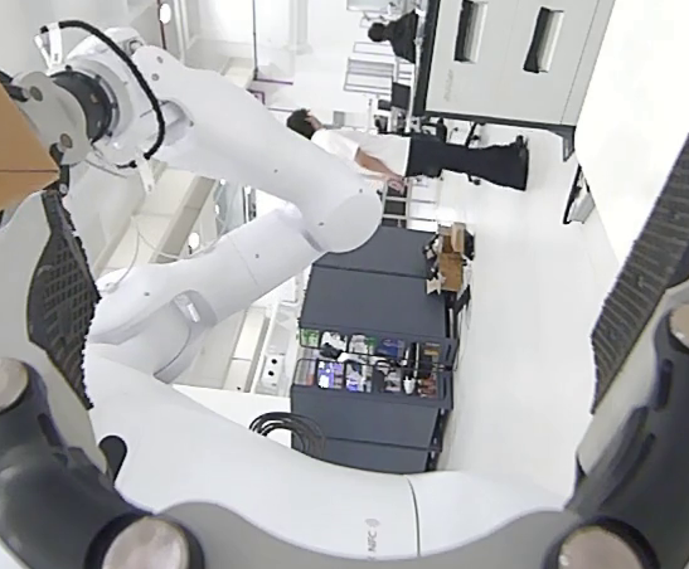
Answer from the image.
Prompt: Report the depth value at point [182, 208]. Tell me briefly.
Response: In camera coordinates, point [182, 208] has a depth of 20.4 feet.

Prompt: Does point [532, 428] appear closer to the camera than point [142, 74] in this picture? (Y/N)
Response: N

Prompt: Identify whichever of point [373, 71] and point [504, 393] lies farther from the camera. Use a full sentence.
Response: Given point [373, 71] and point [504, 393], the farther one from the lens is point [373, 71].

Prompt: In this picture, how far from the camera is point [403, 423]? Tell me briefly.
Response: By my estimate, point [403, 423] is 17.0 feet from the camera.

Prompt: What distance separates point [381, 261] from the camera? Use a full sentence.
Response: In this image, the depth of point [381, 261] is roughly 16.8 feet.

